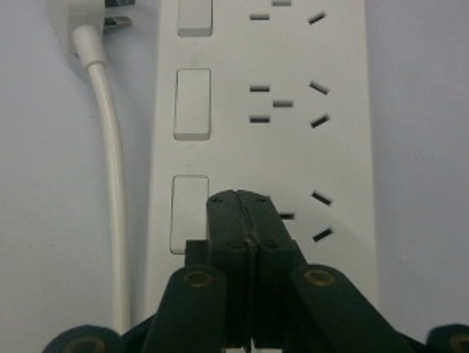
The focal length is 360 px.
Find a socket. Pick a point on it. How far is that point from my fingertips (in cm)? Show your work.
Where the fingertips would meet: at (232, 220), depth ≈ 11.2 cm
Socket: at (273, 140), depth ≈ 14.0 cm
Forward = object depth − fingertip depth = 14.0 − 11.2 = 2.8 cm
Right of the fingertips ≈ 1.8 cm
Down from the fingertips ≈ -2.9 cm
Total distance = √(forward² + right² + down²) = √(2.8² + 1.8² + (-2.9)²) = 4.4 cm
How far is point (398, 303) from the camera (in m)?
0.151
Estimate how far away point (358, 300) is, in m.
0.063
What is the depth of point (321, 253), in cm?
13.2
